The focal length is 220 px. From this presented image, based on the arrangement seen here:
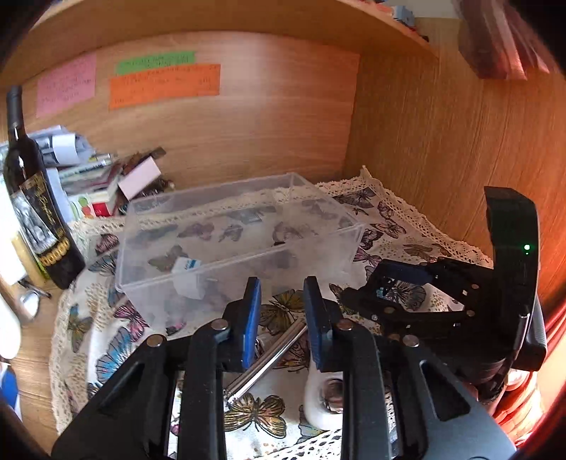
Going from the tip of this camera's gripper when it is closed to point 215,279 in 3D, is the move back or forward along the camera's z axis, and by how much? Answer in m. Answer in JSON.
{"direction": "forward", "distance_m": 0.043}

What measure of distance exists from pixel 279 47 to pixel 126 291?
0.448m

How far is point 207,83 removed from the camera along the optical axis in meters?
0.305

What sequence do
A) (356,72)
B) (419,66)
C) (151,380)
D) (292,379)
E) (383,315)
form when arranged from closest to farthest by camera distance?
(151,380)
(383,315)
(292,379)
(419,66)
(356,72)

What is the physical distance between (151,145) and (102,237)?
0.185 metres

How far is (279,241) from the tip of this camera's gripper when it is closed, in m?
0.180

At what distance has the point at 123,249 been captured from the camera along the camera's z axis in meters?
0.164

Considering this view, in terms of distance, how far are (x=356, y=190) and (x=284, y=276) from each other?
0.319 metres

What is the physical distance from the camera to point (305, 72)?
360mm

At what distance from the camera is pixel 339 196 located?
44.3cm

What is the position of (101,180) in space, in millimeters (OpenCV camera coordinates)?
(-254, -68, 221)

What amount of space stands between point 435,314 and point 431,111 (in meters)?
0.353

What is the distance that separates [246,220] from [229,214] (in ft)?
0.111

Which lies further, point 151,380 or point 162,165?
point 162,165

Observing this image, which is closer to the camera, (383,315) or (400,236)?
(383,315)

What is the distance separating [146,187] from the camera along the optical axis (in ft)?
0.970

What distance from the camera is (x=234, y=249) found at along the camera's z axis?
29.2 centimetres

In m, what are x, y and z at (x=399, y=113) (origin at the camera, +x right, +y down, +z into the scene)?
(0.230, -0.227, 0.341)

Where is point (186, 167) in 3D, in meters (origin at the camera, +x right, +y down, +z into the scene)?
(-0.184, -0.118, 0.376)

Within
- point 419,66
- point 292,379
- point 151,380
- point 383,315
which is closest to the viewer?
point 151,380

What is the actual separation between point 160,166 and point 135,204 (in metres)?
0.141

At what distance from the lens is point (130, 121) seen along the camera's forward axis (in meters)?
0.276

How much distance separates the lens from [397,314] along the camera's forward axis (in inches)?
4.75

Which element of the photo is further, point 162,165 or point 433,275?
point 162,165

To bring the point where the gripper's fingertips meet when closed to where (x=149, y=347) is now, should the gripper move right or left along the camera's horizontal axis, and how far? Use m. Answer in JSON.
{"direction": "left", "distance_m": 0.048}

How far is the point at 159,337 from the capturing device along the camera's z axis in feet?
0.218

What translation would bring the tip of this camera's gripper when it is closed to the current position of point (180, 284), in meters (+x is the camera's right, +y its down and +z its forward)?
(-0.082, 0.010, 0.027)
